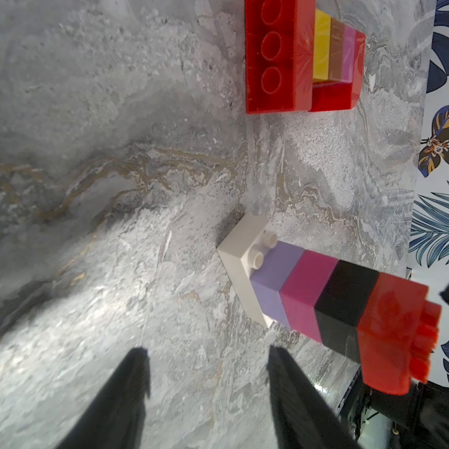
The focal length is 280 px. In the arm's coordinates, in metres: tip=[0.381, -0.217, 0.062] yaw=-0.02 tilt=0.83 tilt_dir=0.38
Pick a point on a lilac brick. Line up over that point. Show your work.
Lilac brick: pixel (270, 277)
Going straight down, the gripper lands at: (134, 307)
Gap right in the image: about 0.069 m
Gap up in the image: about 0.002 m
Image right, in the arm's axes = (cos(yaw), sin(yaw)) = (cos(-0.02), sin(-0.02)) = (1.000, -0.020)
Image up, in the arm's axes = (-sin(yaw), cos(yaw)) = (0.020, 1.000)
Move = gap right * image right + gap up * image up = 0.069 * (1.000, -0.020) + 0.002 * (0.020, 1.000) = (0.069, 0.001) m
New position = tip + move = (0.381, -0.217) + (0.069, 0.001) = (0.450, -0.216) m
Length of the move = sqrt(0.069^2 + 0.001^2) = 0.069 m
Lined up before moving (within 0.02 m)? 0.069 >= 0.02, so no
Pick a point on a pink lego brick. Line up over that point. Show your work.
Pink lego brick: pixel (309, 277)
Going straight down, the gripper lands at: (134, 307)
Gap right in the image: about 0.077 m
Gap up in the image: about 0.006 m
Image right, in the arm's axes = (cos(yaw), sin(yaw)) = (cos(-0.02), sin(-0.02)) = (1.000, -0.020)
Image up, in the arm's axes = (-sin(yaw), cos(yaw)) = (0.020, 1.000)
Move = gap right * image right + gap up * image up = 0.077 * (1.000, -0.020) + 0.006 * (0.020, 1.000) = (0.077, 0.004) m
New position = tip + move = (0.381, -0.217) + (0.077, 0.004) = (0.458, -0.213) m
Length of the move = sqrt(0.077^2 + 0.004^2) = 0.077 m
Lined up before moving (within 0.02 m)? 0.077 >= 0.02, so no
